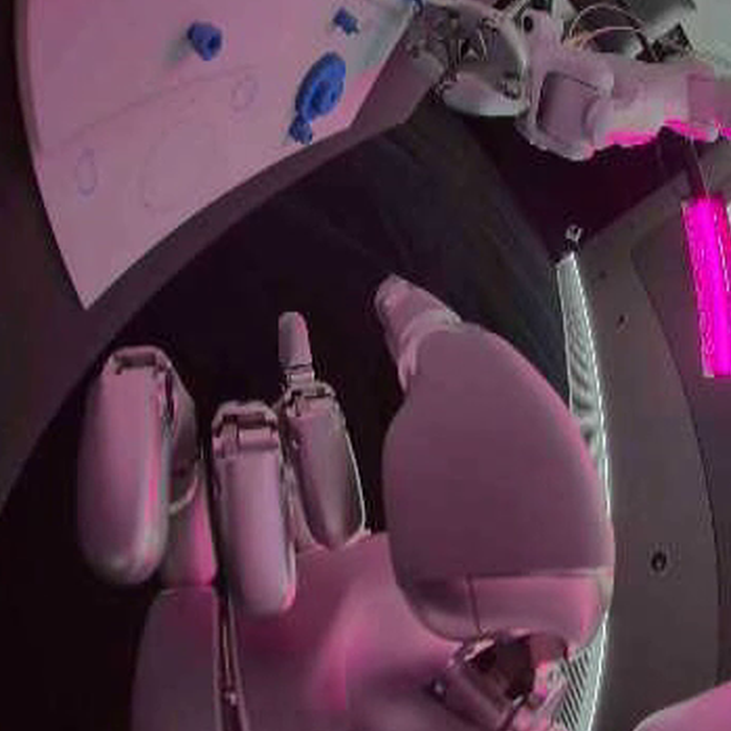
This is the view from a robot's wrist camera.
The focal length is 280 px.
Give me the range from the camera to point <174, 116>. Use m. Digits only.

0.117

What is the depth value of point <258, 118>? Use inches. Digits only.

7.4

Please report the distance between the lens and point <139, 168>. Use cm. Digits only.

11.9

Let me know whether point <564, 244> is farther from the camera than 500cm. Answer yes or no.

No

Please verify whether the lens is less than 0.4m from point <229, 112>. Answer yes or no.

Yes

